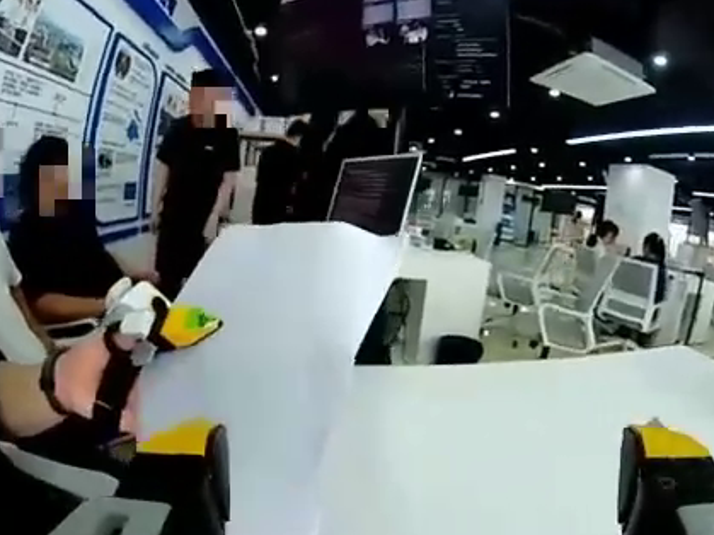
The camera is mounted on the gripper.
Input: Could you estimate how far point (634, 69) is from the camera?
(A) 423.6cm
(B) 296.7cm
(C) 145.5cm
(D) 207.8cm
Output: D
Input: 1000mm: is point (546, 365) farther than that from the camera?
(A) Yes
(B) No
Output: B
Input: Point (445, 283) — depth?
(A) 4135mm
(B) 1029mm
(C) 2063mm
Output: C
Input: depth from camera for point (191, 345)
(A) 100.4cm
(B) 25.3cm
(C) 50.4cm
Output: B
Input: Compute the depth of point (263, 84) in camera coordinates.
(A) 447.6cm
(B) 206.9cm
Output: A
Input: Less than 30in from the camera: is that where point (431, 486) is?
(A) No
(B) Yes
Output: B
